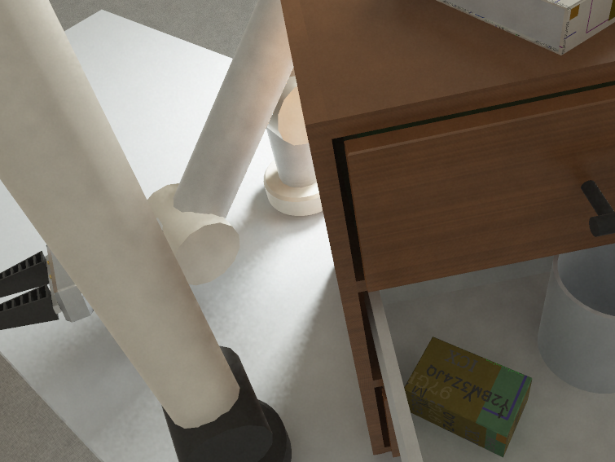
Operator: closer to camera: the point at 485,174 or the box near 467,395?
Robot: point at 485,174
Operator: How much farther than the point at 564,46 is the point at 287,194 from the camera in cm? Leave out the unit.
Robot: 51.4
Operator: Length of the straight line joining the box near 467,395 and the point at 485,174 in cm? Leave out the unit.
Robot: 18.2
